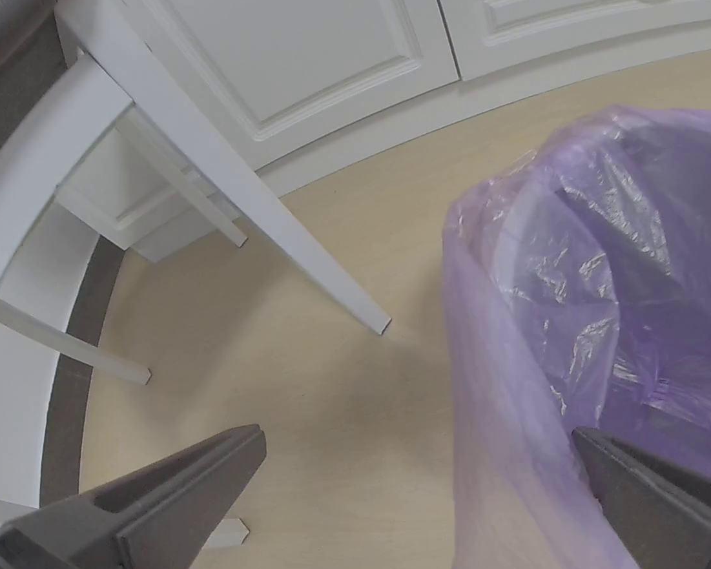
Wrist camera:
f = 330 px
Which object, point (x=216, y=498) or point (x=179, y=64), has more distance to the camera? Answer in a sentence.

Point (x=179, y=64) is further.

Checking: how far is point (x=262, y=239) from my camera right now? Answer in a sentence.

It's about 63.3 centimetres away.

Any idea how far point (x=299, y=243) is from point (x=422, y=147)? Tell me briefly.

Estimated: 38.6 centimetres.

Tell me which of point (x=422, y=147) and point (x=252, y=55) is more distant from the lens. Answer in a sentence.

I'd go with point (x=422, y=147).

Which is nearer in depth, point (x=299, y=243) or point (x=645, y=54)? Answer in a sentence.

It looks like point (x=299, y=243) is nearer.

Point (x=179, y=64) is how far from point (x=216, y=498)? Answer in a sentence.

I get 55.2 centimetres.

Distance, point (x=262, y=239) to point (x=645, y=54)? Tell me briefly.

Close to 82.5 centimetres.

